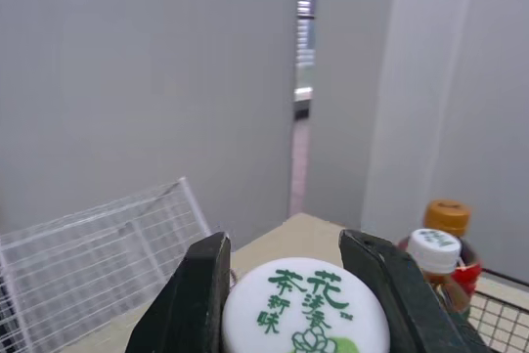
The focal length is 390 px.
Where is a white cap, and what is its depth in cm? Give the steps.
Pixel: (306, 336)
Opposite edges: (223, 349), (388, 349)
Size in the image = 388 − 223 = 165 px
Real size ≈ 2.8 cm
Distance = focal length × real size ÷ size in the image = 390 × 2.8 ÷ 165 = 6.6 cm
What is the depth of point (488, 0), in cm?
80.9
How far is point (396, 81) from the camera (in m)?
0.830
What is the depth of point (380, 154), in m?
0.881
